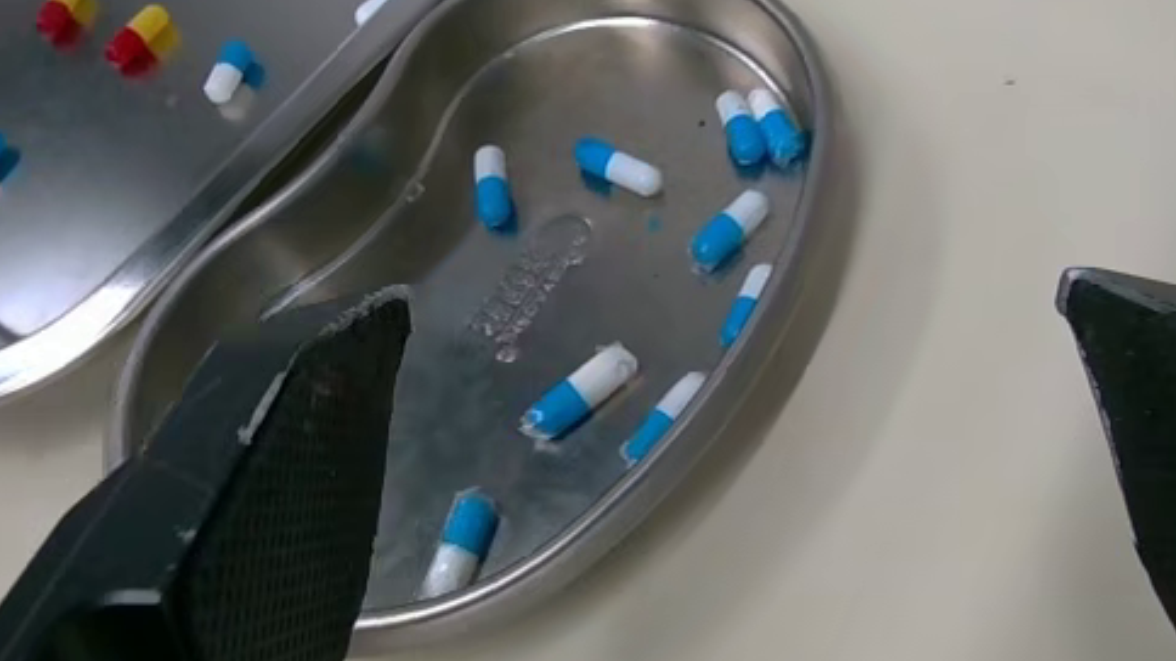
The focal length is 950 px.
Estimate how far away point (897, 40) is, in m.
0.234
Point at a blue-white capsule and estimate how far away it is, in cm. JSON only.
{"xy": [715, 244], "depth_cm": 20.4}
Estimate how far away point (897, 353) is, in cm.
18.8
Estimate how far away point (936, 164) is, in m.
0.211
